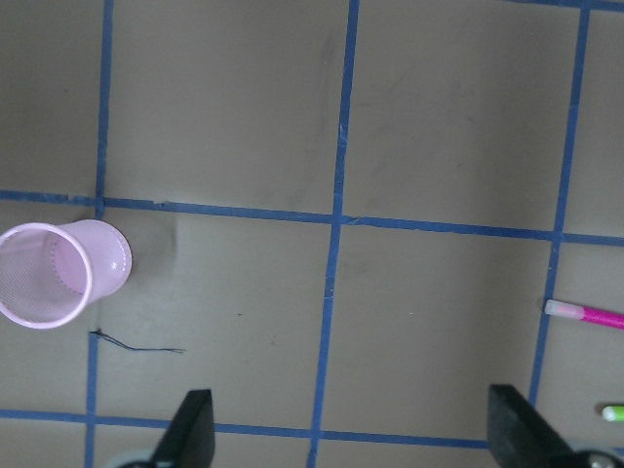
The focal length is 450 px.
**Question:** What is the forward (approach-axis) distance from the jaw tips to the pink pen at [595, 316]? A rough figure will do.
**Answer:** Around 13 inches forward.

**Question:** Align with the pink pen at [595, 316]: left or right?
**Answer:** That's right.

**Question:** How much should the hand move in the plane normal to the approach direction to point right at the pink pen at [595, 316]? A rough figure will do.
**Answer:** The gripper should go 11 inches right and 3 inches down.

